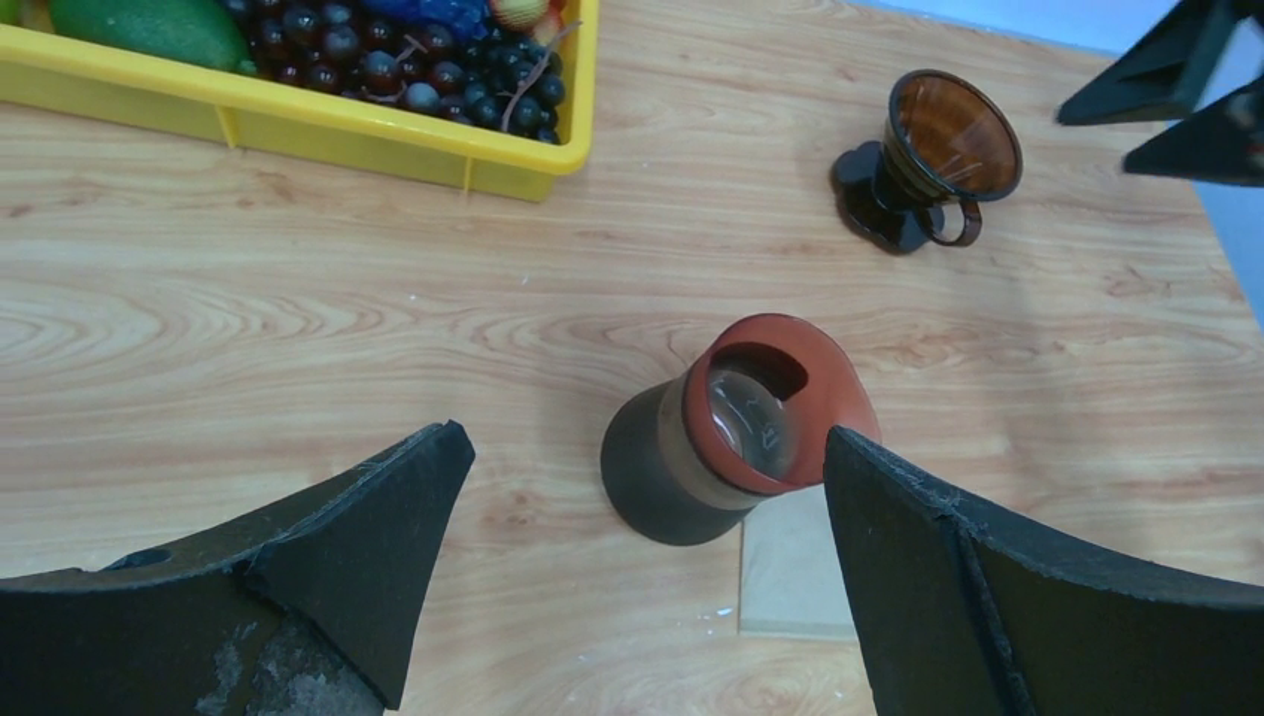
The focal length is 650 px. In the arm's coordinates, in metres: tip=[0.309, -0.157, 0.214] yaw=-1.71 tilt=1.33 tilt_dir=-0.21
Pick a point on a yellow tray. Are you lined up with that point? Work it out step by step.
Yellow tray: at (67, 75)
Spot straight below the gripper: (523, 557)
Error right in the image ≈ -0.241 m
Error up in the image ≈ 0.202 m
Image right, in the arm's axes = (cos(yaw), sin(yaw)) = (cos(-1.71), sin(-1.71)) = (-0.139, -0.990)
Image up, in the arm's axes = (-sin(yaw), cos(yaw)) = (0.990, -0.139)
Move = error right × image right + error up × image up = -0.241 × (-0.139, -0.990) + 0.202 × (0.990, -0.139) = (0.233, 0.211) m
New position = tip + move = (0.309, -0.157) + (0.233, 0.211) = (0.542, 0.054) m
Length of the move = √(0.233² + 0.211²) = 0.314 m
Lined up (within 0.02 m)? 0.314 ≥ 0.02, so no
